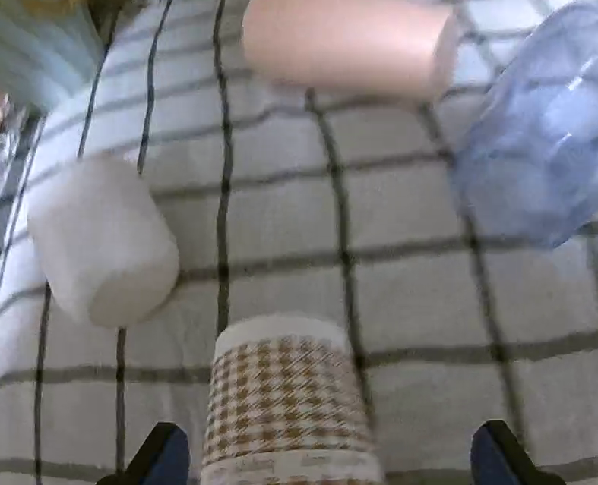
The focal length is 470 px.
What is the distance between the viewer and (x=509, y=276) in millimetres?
187

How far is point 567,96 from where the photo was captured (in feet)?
0.513

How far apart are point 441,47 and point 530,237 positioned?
10.2 centimetres

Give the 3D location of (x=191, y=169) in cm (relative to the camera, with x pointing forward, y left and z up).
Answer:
(27.3, 6.4, 4.4)

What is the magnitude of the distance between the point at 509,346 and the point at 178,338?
15.1 cm

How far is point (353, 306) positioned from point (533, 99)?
116mm

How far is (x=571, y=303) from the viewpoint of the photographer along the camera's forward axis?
0.567ft

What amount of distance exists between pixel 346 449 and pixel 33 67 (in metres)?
0.380

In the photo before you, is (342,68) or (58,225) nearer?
(58,225)

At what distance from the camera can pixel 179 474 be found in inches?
3.87

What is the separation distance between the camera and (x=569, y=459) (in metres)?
0.142

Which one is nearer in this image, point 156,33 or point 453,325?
point 453,325

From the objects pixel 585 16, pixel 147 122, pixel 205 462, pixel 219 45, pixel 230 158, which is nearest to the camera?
pixel 205 462

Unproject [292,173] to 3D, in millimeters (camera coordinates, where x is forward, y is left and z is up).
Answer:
(248, 4, 37)

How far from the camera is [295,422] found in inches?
5.05

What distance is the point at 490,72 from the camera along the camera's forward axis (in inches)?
9.92

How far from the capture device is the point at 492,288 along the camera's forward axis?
18.7 cm

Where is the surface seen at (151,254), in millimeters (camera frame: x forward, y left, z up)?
(200, 65, -4)

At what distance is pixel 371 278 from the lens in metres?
0.205

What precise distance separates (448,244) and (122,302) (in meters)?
0.150

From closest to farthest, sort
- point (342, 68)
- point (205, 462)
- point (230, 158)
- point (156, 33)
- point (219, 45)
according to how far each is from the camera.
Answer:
1. point (205, 462)
2. point (342, 68)
3. point (230, 158)
4. point (219, 45)
5. point (156, 33)

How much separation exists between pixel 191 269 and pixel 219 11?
0.257 m

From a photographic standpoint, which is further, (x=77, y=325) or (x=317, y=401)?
(x=77, y=325)
